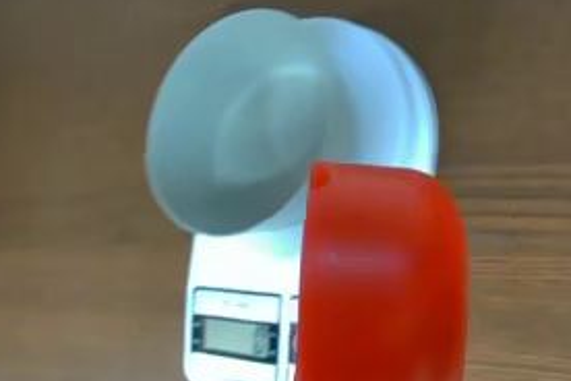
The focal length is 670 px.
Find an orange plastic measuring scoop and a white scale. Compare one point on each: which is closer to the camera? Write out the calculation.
Orange plastic measuring scoop: pixel (381, 309), depth ≈ 9.4 cm
White scale: pixel (238, 340), depth ≈ 40.7 cm
Comparison: 9.4 < 40.7
Closer: orange plastic measuring scoop
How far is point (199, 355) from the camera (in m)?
0.423
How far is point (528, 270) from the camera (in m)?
0.338
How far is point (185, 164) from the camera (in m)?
0.384
